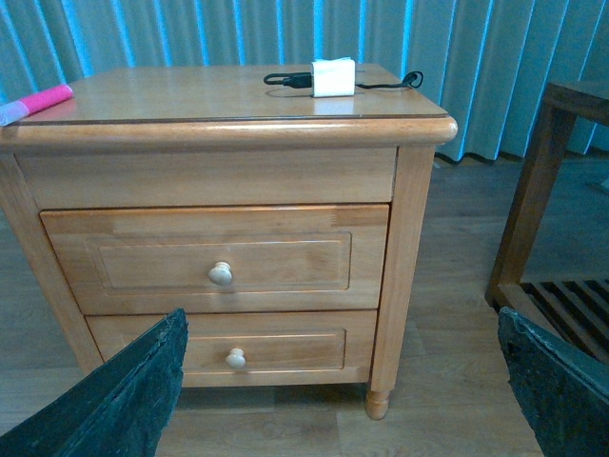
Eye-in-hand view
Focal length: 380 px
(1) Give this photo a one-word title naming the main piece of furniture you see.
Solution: Dresser
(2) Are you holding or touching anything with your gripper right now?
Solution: No, there is nothing between the dark jaws at the bottom of the view, and they don't appear to be touching anything.
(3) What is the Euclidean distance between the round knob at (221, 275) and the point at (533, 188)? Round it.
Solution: 59 centimeters
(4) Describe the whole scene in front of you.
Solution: A light wooden cabinet with two knobbed drawers stands on a grey-brown plank floor, in front of a blue curtain. On top are a white block-shaped object with a black cable and, at the left edge, a pink cylindrical object. A dark wooden piece of furniture with a slatted lower part is partly visible on the right.
